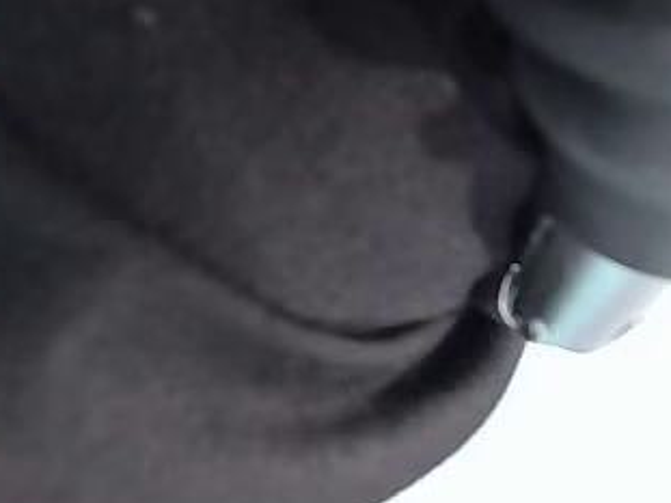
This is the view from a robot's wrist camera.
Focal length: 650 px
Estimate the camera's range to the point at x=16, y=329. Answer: In camera coordinates, the point at x=16, y=329 has a depth of 6.5 centimeters.
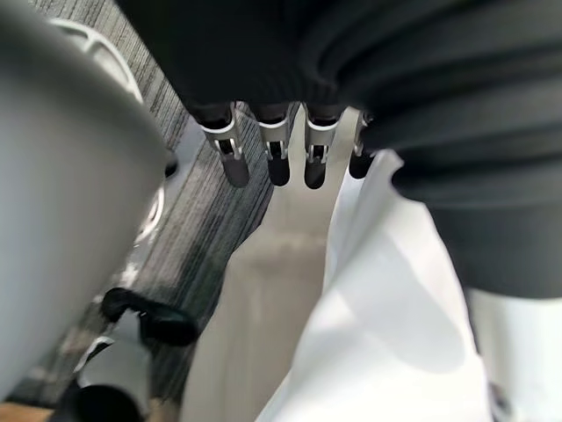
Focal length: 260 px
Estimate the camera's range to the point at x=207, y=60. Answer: In camera coordinates, the point at x=207, y=60 has a depth of 7.0 centimeters.
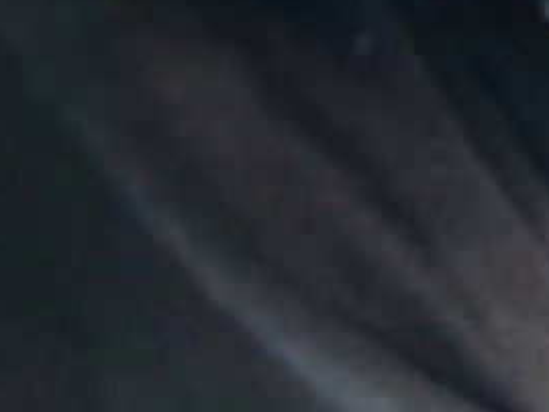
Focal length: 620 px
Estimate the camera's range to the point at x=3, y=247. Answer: In camera coordinates, the point at x=3, y=247 has a depth of 7.0 centimeters.
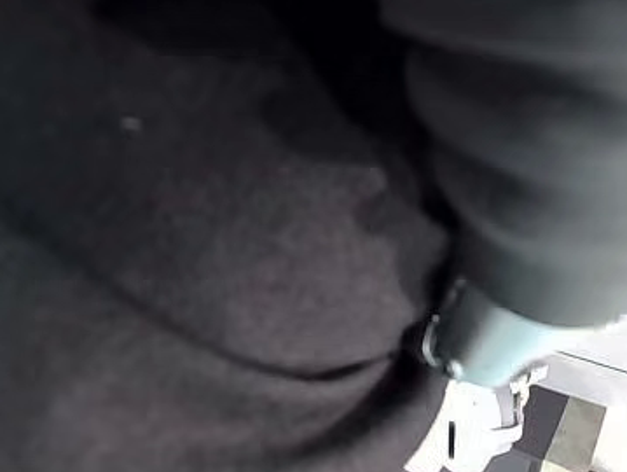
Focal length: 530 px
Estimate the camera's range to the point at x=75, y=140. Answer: In camera coordinates, the point at x=75, y=140 has a depth of 7.0 centimeters.
